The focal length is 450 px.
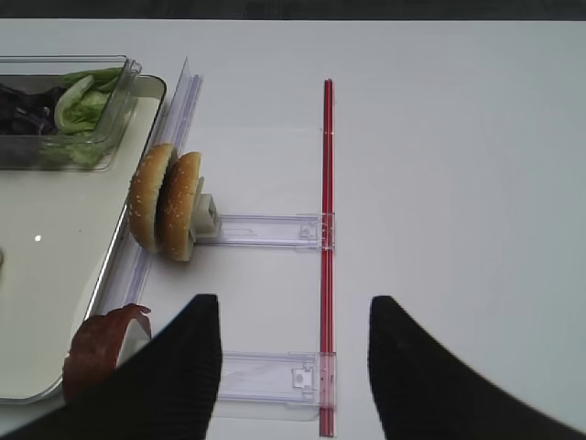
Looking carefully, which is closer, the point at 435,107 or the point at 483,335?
the point at 483,335

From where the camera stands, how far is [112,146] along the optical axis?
1.532 ft

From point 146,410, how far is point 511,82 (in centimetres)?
58.0

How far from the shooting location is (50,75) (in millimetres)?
519

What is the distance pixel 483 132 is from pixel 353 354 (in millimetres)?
292

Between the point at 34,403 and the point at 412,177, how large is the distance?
14.57 inches

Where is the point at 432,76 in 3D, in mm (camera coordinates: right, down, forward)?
(169, -160, 554)

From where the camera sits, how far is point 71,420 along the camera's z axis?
6.5cm

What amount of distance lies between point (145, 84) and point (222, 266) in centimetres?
26.0

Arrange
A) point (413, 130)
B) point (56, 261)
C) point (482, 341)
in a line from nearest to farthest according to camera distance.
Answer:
point (482, 341) → point (56, 261) → point (413, 130)

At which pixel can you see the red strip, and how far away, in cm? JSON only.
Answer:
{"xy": [326, 247], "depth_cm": 40.3}

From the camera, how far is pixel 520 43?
59.2cm

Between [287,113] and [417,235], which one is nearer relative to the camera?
[417,235]

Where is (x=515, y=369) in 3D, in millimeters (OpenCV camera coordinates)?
(163, 121, 334)

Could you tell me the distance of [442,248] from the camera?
400 millimetres

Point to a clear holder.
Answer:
(275, 378)

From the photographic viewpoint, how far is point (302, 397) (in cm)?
32.6

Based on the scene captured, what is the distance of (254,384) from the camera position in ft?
1.090

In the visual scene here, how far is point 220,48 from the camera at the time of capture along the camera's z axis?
1.975 feet
